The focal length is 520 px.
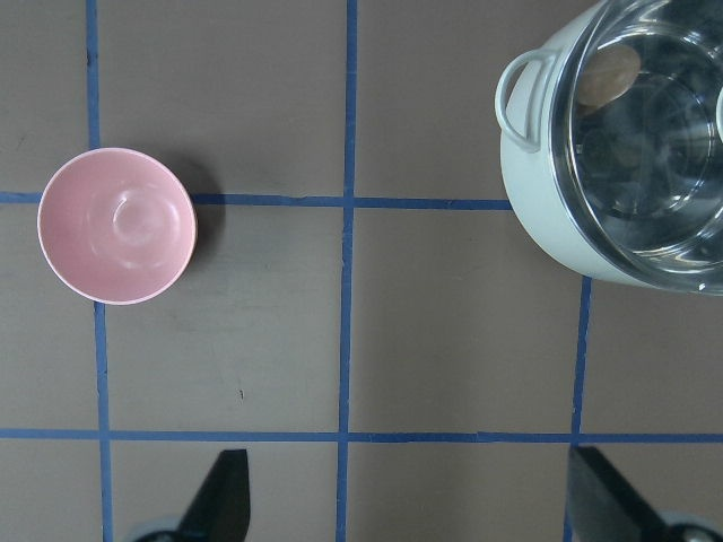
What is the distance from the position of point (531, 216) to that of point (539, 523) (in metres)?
0.328

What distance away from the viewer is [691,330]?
529 mm

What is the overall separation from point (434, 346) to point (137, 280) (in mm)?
291

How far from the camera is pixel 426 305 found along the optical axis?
52.0cm

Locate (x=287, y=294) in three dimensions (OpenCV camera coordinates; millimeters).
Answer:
(-78, 24, 515)

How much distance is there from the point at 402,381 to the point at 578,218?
0.772ft

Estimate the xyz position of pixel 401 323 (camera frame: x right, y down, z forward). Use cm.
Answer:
(3.5, 5.3, 52.1)

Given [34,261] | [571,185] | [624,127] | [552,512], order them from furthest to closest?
1. [552,512]
2. [34,261]
3. [624,127]
4. [571,185]

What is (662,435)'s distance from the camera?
0.542 meters

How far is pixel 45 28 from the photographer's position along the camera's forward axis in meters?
0.481

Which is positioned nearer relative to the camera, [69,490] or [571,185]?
[571,185]

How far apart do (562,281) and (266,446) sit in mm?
342

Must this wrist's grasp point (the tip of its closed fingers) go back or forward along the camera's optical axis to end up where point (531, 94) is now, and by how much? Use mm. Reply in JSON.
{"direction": "forward", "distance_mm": 254}

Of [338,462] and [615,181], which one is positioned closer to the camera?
[615,181]

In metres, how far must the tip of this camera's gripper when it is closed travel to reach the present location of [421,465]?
0.408

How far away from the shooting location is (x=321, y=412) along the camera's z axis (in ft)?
1.738

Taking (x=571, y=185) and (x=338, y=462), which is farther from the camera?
(x=338, y=462)

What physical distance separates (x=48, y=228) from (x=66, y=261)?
1.25 inches

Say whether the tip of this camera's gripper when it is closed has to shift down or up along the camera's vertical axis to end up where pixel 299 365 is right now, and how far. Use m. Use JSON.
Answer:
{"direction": "down", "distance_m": 0.037}

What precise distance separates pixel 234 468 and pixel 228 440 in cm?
43.0

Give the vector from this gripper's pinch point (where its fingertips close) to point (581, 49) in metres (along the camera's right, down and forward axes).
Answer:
(0.144, -0.219, 0.219)

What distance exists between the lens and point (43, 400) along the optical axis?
52.1 cm

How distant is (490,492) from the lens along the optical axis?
54.5 centimetres

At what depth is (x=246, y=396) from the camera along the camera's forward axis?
1.726ft

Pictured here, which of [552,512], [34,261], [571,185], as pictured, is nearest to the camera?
[571,185]

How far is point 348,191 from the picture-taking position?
1.657ft

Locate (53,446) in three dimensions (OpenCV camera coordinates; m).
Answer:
(-0.317, 0.179, 0.527)
